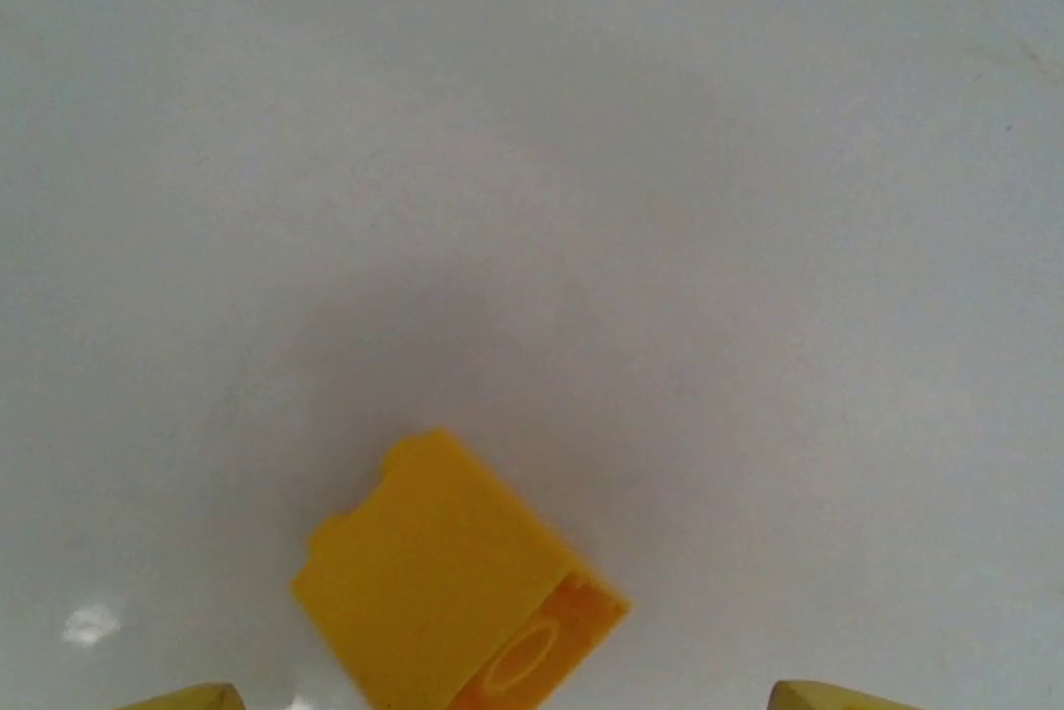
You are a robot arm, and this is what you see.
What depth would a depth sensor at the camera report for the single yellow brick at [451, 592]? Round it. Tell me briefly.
Depth: 9 centimeters.

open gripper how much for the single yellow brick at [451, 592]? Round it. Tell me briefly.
Looks like 4 centimeters.

